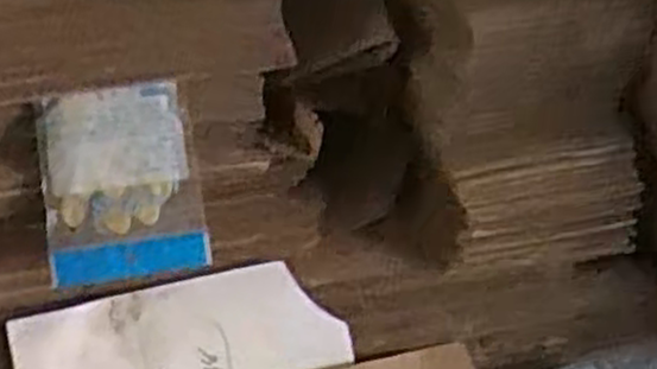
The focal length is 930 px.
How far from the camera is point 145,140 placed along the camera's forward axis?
83.2 centimetres

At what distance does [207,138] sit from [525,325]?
38.1 centimetres

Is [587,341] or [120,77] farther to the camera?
[587,341]

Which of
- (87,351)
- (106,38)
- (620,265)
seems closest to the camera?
(106,38)

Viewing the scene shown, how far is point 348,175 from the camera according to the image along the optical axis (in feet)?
2.985

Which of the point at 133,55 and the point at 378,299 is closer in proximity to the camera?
the point at 133,55

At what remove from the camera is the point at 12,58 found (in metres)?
0.767

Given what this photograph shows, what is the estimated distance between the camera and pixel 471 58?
2.772ft

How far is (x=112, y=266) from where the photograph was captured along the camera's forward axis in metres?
0.829

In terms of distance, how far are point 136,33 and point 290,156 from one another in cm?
19.3

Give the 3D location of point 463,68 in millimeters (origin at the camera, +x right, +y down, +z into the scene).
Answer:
(124, -107, 855)

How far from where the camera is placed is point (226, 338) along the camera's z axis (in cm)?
89.2

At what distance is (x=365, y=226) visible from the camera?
0.931 metres

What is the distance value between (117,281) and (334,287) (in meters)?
0.225

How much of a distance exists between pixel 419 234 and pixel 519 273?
0.108m

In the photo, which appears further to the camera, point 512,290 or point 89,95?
point 512,290

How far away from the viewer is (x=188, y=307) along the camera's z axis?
2.886 ft

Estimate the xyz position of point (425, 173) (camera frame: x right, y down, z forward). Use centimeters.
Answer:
(9.5, -1.1, 91.8)

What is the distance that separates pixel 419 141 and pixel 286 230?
0.512 feet

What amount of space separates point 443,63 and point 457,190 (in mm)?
128

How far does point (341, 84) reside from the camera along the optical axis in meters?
0.866

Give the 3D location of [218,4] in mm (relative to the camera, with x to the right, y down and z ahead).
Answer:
(-94, -153, 783)

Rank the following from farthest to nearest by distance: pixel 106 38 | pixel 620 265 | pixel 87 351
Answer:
pixel 620 265, pixel 87 351, pixel 106 38
